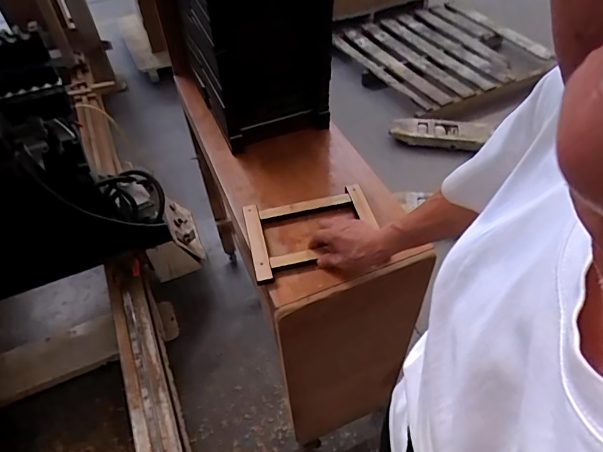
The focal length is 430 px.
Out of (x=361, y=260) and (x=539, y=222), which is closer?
(x=539, y=222)

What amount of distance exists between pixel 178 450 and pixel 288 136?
33.85 inches

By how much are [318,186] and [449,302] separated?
2.169ft

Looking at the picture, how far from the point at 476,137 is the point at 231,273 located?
1.53 meters

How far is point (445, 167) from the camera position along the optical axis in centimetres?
217.0

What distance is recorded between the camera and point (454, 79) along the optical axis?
8.743 ft

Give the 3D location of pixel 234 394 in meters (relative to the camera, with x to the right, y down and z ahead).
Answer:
(-0.241, 0.604, 1.560)

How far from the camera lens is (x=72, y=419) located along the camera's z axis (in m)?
1.55

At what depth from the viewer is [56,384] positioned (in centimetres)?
159.9

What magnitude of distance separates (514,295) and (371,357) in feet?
2.75

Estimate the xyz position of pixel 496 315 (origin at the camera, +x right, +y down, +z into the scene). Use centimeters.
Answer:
(11.7, 5.4, 26.0)

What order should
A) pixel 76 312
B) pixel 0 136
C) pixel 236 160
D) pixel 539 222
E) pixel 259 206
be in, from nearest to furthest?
pixel 539 222
pixel 259 206
pixel 236 160
pixel 0 136
pixel 76 312

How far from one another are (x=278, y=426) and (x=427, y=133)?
1655mm

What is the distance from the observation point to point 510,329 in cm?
24.3

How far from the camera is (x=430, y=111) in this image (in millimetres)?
2472

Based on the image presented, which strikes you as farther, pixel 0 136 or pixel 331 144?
pixel 0 136

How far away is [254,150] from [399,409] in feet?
2.14

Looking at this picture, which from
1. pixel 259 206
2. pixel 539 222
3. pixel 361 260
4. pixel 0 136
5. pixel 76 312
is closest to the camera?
pixel 539 222

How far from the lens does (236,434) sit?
147.0 centimetres

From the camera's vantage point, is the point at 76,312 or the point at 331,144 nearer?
the point at 331,144

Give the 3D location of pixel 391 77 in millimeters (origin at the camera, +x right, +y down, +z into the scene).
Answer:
(550, -902, 2644)

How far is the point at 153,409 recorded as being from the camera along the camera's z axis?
1.21 m

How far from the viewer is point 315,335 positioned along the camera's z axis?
2.656 feet
